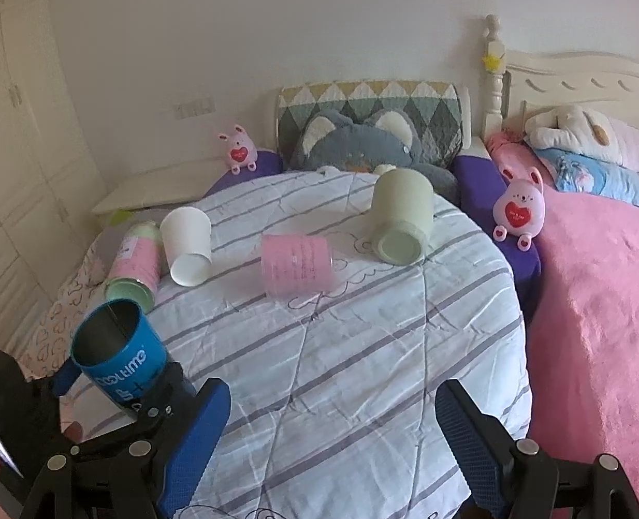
Say the depth of the point at (x=347, y=175). Reply in plain English.
54.7 cm or so.
Would the point at (x=432, y=170) be farther from the viewpoint than the point at (x=261, y=218)? (Y/N)
Y
how far away is the point at (x=433, y=88) from the point at (x=498, y=310)
Reply in plain English.
98.1 cm or so.
Which is nearer in depth, the point at (x=292, y=409) or the point at (x=78, y=358)? Reply in plain English.
The point at (x=78, y=358) is nearer the lens.
Give me the depth of the point at (x=498, y=310). Reply in plain English.
Estimated at 27.4 cm.
In this picture, how far from the camera is the point at (x=433, y=88)? Reply in plain English.
I'd estimate 96.5 cm.
